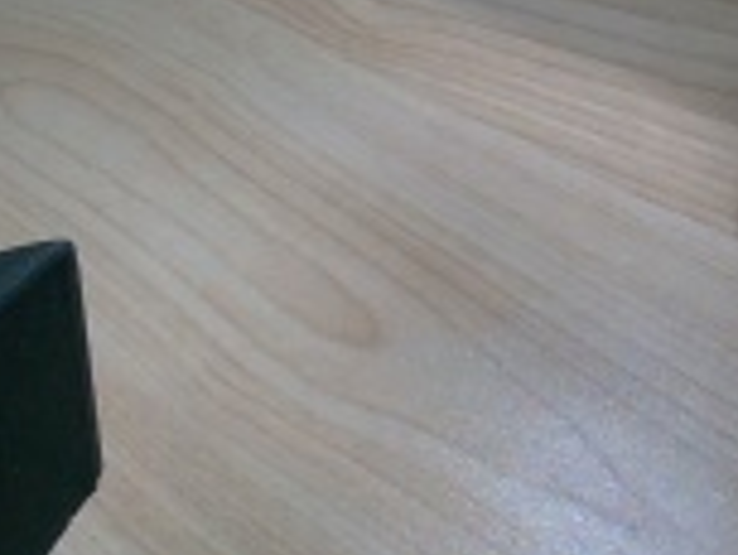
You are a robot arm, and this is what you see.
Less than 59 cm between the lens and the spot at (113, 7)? yep
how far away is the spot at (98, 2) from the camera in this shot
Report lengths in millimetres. 309 mm
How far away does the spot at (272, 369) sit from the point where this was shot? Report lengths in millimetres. 206 mm
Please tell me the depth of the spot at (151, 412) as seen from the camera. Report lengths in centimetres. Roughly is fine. 20 cm
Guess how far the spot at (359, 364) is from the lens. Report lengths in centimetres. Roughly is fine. 20 cm
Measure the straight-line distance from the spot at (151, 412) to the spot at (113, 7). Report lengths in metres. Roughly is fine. 0.15 m
